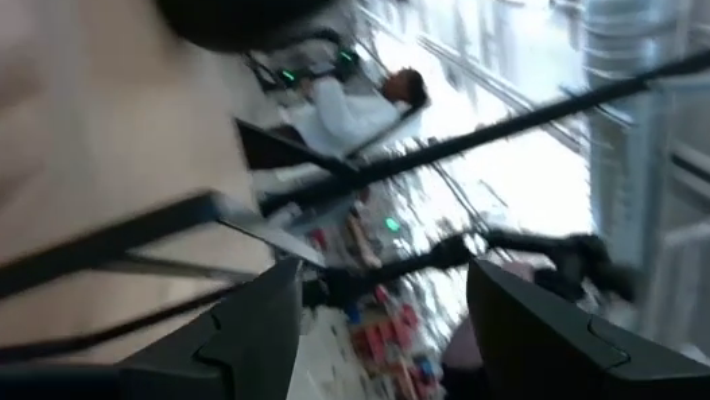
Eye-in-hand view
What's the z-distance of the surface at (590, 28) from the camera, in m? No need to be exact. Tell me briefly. About 2.3 metres.
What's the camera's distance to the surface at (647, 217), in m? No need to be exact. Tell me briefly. The camera is 2.6 metres from the surface at (647, 217).
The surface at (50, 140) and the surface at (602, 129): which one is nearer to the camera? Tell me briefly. The surface at (50, 140).
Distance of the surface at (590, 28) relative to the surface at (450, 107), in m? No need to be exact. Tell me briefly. Just about 2.1 metres.
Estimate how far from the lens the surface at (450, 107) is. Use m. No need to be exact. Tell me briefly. The camera is 4.4 metres from the surface at (450, 107).
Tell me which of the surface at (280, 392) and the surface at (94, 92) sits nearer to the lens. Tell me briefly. The surface at (280, 392), I think.
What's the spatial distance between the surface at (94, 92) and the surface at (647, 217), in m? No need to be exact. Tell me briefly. Just about 3.1 metres.
